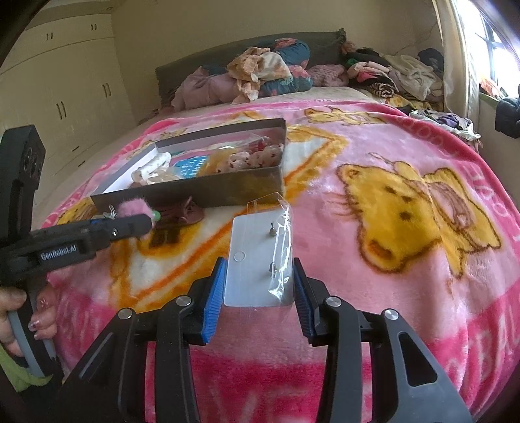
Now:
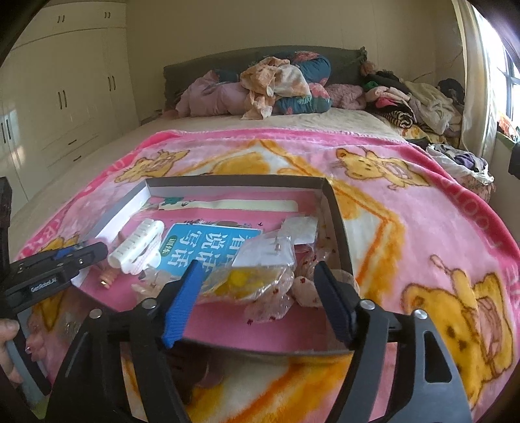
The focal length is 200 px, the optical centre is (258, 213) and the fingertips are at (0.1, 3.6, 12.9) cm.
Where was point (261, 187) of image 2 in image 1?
[239, 132]
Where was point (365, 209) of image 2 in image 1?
[317, 136]
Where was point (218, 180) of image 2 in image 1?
[208, 132]
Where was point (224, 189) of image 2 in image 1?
[213, 138]
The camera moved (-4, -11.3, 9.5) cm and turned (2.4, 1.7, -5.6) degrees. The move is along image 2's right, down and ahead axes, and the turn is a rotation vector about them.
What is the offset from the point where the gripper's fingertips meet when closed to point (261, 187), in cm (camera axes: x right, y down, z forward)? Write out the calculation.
In image 1: (239, 132)
Lens distortion: too large to triangulate
Depth ≈ 28.6 cm
Right of the camera = (x − centre x) × depth ÷ focal length = (261 − 258) × 28.6 ÷ 200 = 0.4 cm
Down from the camera = (y − centre y) × depth ÷ focal length = (187 − 213) × 28.6 ÷ 200 = -3.7 cm
From the fingertips = (right, down, depth) − fingertips = (0.4, -3.7, 28.6) − (0.1, 3.6, 12.9) = (0.3, -7.3, 15.7) cm
Is that point where the fingertips would close? no
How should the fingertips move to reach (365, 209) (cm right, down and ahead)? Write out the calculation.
In image 1: (317, 136)
Lens distortion: too large to triangulate
Depth ≈ 25.6 cm
Right of the camera ≈ 15.2 cm
Down from the camera ≈ -0.6 cm
From the fingertips = (right, down, depth) − fingertips = (15.2, -0.6, 25.6) − (0.1, 3.6, 12.9) = (15.1, -4.2, 12.7) cm
Is that point where the fingertips would close? no
